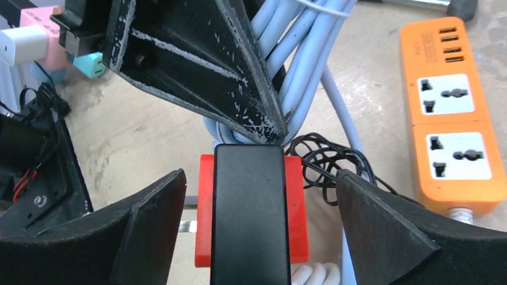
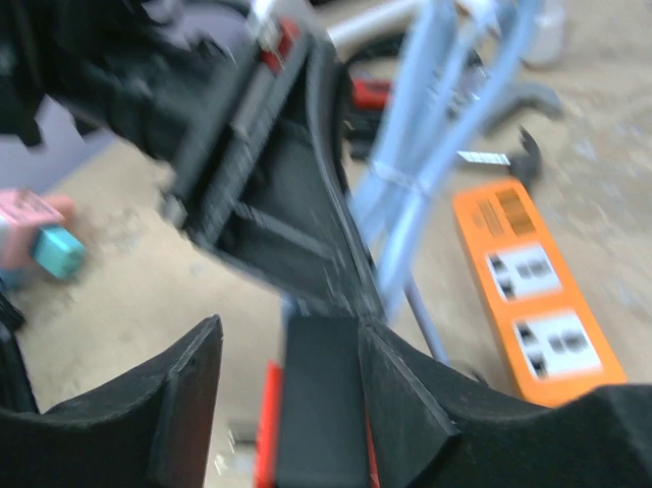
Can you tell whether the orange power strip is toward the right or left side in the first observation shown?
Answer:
right
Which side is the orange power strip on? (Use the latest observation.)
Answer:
right
